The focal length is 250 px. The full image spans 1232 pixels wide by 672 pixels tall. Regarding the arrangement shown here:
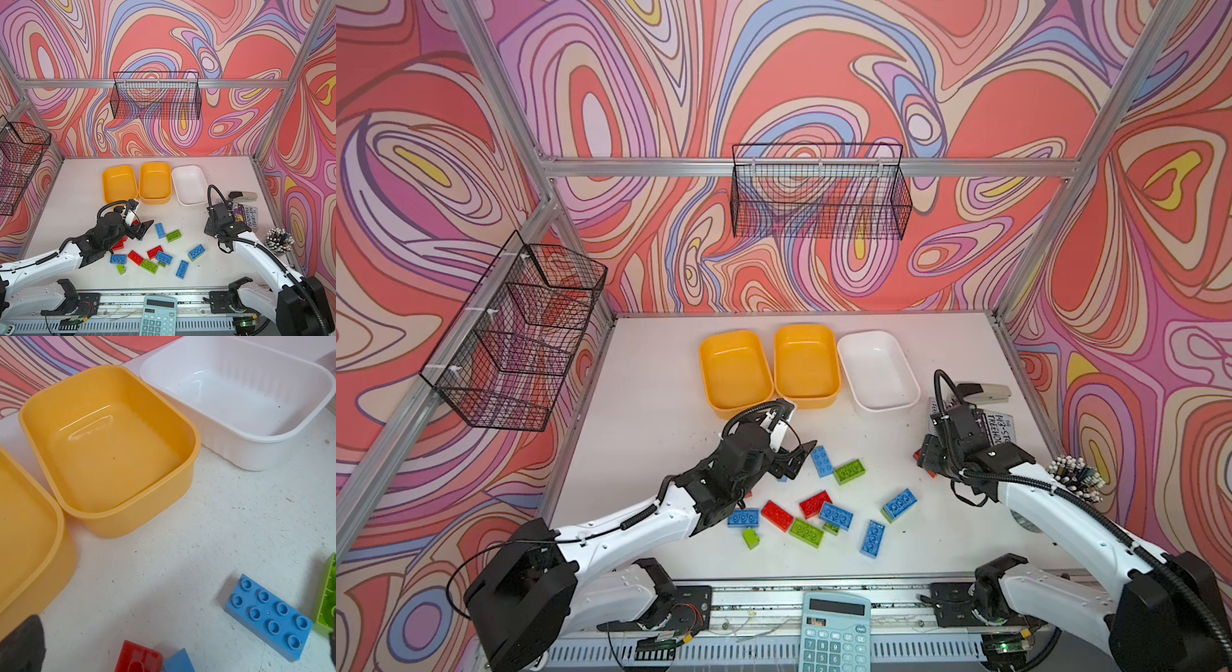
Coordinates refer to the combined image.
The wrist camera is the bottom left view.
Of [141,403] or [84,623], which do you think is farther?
[141,403]

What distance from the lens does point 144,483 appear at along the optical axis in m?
0.324

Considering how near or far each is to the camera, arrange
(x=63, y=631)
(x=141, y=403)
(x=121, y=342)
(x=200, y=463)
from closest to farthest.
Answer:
(x=63, y=631) → (x=200, y=463) → (x=141, y=403) → (x=121, y=342)

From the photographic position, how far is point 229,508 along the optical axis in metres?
0.298

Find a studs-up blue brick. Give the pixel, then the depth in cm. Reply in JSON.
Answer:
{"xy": [268, 617], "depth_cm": 21.8}

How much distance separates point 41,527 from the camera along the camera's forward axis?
30.5 cm

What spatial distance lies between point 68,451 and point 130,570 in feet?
0.662

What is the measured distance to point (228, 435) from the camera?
0.287 meters

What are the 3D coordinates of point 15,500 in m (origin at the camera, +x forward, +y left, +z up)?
(0.333, 0.198, 0.005)

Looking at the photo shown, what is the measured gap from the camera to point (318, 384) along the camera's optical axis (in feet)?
1.050

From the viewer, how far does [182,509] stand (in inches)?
11.94

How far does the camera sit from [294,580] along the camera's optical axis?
249 millimetres

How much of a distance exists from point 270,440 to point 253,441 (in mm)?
17

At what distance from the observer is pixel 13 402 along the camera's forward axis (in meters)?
0.472

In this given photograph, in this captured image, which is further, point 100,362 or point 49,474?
point 100,362

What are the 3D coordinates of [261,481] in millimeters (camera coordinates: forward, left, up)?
(314, -116, 28)

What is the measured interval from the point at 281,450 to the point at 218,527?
108mm

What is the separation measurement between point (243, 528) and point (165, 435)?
153 millimetres
